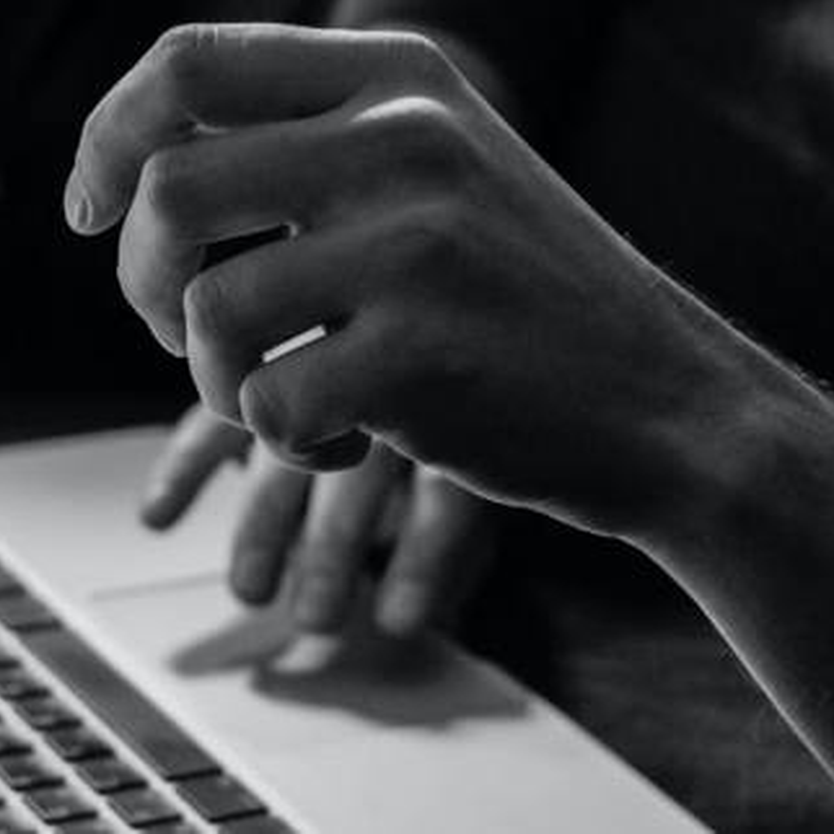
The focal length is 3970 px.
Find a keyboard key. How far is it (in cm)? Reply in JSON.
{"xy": [120, 705], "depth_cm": 131.3}
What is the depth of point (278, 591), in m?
1.435
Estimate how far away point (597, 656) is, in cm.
144.7
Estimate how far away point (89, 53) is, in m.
1.721
